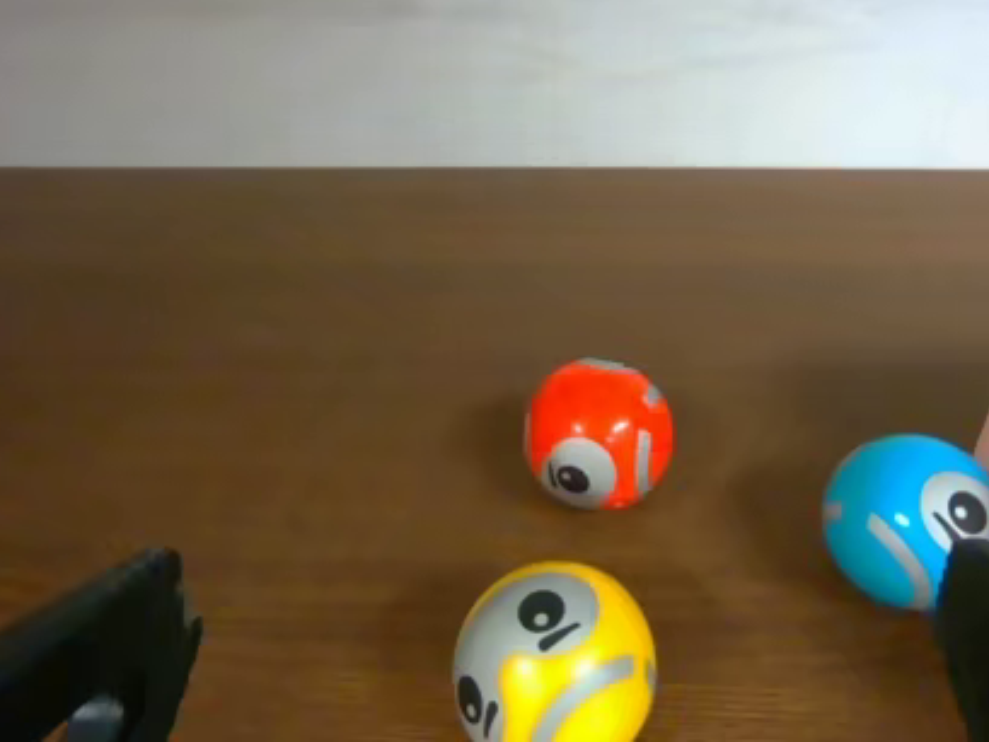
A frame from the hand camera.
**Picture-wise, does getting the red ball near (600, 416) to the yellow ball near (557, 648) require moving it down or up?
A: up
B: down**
B: down

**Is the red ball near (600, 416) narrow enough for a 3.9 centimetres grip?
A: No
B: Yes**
A: No

